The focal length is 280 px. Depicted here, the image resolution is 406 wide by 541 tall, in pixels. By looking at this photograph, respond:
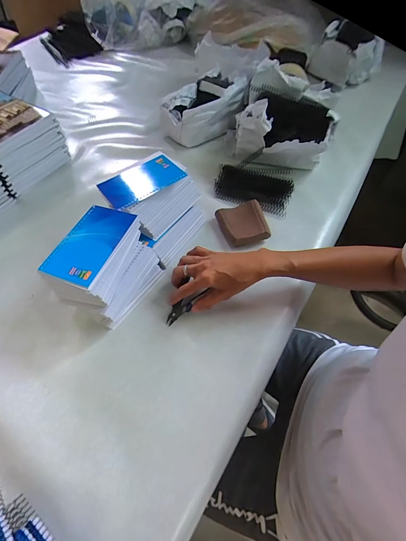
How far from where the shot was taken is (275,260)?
409 mm

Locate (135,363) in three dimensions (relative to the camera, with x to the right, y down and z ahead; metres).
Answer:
(-0.099, 0.137, 0.410)

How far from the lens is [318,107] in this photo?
1.974ft

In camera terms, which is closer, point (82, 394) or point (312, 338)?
point (82, 394)

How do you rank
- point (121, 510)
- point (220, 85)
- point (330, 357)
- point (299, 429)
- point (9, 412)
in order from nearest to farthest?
1. point (121, 510)
2. point (9, 412)
3. point (299, 429)
4. point (330, 357)
5. point (220, 85)

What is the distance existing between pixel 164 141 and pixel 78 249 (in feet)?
1.511

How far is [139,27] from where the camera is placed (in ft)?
3.109

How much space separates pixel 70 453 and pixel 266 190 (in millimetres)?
561

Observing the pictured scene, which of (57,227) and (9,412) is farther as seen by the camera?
(57,227)

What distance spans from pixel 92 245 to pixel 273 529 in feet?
1.681

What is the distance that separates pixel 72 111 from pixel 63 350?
712 mm

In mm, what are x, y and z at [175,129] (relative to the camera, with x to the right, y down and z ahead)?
(-63, -327, 648)

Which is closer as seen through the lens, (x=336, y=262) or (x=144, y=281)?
(x=336, y=262)

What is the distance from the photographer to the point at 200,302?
1.415 feet

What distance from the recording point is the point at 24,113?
581mm

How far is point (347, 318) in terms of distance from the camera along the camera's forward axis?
138.4cm

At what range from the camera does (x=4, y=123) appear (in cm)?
55.7

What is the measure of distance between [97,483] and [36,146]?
2.006 ft

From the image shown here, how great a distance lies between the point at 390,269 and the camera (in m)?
0.409

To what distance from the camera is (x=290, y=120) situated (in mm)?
615

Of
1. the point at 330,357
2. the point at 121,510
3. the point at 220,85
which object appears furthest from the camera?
the point at 220,85

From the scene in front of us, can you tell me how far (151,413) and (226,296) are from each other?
19.0cm

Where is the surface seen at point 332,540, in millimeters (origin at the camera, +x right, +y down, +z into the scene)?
(168, 351, 363)
